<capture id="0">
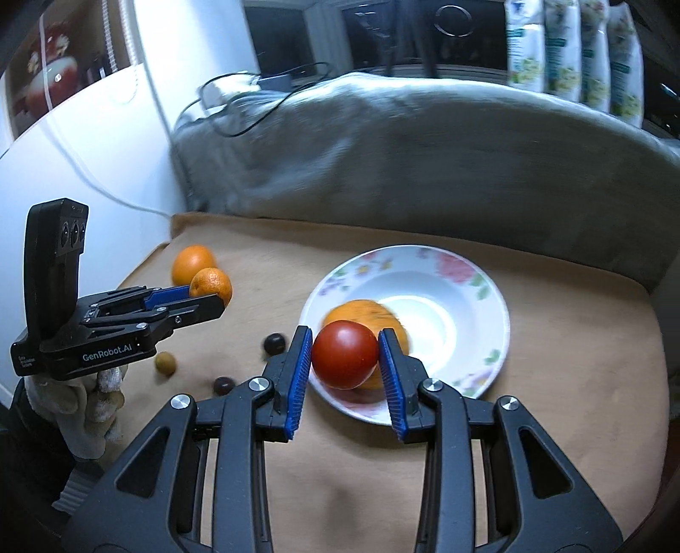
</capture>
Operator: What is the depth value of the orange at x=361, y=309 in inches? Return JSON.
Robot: {"answer_in": 7.4}
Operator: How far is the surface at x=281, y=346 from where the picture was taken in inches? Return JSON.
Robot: {"answer_in": 9.2}
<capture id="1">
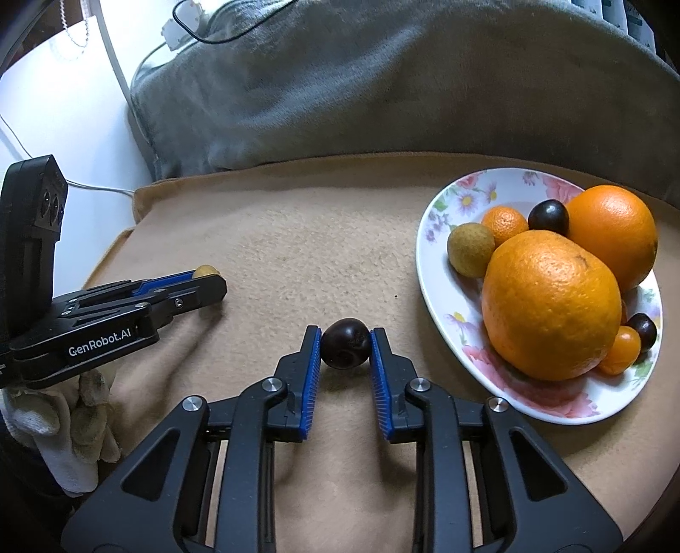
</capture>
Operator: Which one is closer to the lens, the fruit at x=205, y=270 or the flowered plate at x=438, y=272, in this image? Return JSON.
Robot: {"answer": "flowered plate"}
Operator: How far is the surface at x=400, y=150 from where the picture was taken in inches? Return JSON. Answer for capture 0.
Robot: {"answer_in": 9.2}
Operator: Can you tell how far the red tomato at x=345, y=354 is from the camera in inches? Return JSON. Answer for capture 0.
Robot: {"answer_in": 4.2}
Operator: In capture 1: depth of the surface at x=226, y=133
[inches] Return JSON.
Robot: {"answer_in": 9.7}
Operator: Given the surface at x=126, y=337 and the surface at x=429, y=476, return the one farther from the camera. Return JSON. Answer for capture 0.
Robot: {"answer": "surface at x=126, y=337"}
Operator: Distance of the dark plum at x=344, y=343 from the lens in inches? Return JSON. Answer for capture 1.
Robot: {"answer_in": 4.4}
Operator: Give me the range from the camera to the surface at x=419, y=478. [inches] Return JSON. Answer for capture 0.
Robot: {"answer_in": 5.4}
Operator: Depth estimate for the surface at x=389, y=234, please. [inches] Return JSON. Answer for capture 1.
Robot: {"answer_in": 7.2}
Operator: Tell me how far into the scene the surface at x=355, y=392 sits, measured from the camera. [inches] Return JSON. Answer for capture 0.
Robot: {"answer_in": 7.2}
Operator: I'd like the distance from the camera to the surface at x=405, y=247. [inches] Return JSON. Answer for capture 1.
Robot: {"answer_in": 6.7}
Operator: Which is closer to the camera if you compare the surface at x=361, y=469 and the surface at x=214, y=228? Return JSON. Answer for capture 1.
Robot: {"answer": "surface at x=361, y=469"}
